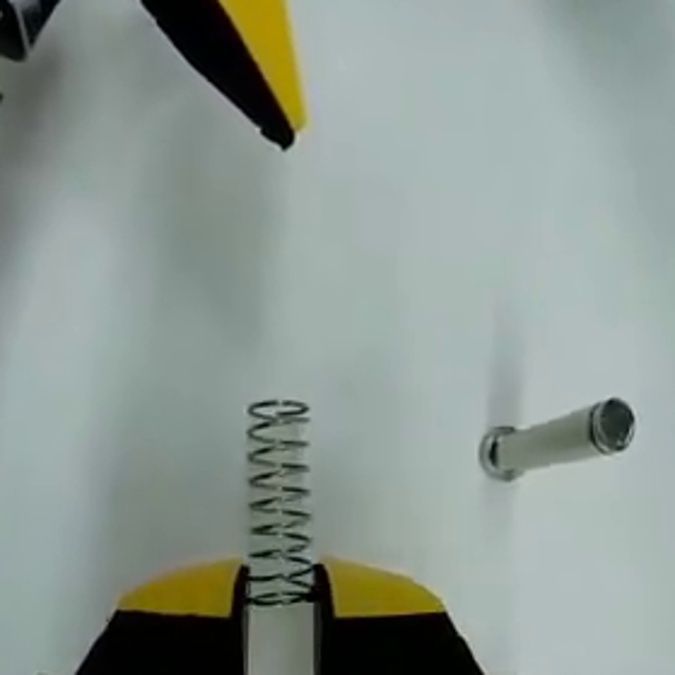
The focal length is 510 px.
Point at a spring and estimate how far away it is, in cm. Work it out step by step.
Position in the image: (280, 483)
Opposite edges: (247, 502), (307, 502)
Size in pixels = 307 − 247 = 60 px
True size ≈ 1.7 cm
Depth = focal length × true size ÷ size in pixels = 510 × 1.7 ÷ 60 = 14.4 cm
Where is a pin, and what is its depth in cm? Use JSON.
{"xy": [558, 437], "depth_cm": 10.3}
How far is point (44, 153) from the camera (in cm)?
17.7
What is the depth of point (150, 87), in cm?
18.6
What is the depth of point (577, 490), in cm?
13.7
